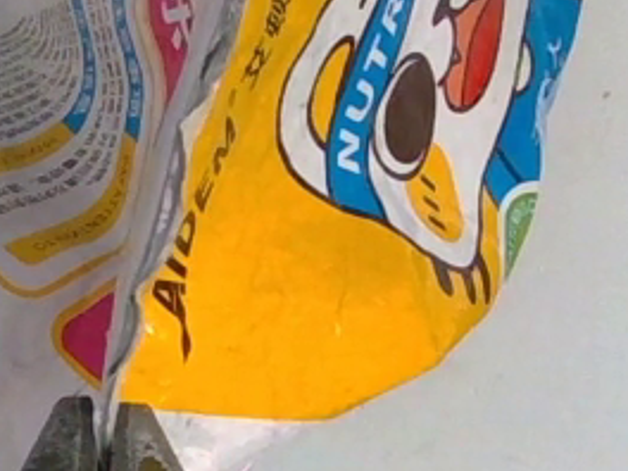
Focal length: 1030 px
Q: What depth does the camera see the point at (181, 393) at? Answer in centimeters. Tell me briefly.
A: Looking through the camera, the point at (181, 393) is about 15.9 cm away.
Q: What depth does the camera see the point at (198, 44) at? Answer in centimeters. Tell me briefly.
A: Looking through the camera, the point at (198, 44) is about 16.2 cm away.
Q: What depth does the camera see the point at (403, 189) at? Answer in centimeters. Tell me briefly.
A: Looking through the camera, the point at (403, 189) is about 22.0 cm away.
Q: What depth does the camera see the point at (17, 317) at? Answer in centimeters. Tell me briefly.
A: Looking through the camera, the point at (17, 317) is about 18.0 cm away.
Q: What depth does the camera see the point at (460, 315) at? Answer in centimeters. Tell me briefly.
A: Looking through the camera, the point at (460, 315) is about 22.3 cm away.
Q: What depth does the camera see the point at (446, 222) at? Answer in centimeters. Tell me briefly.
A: Looking through the camera, the point at (446, 222) is about 23.3 cm away.
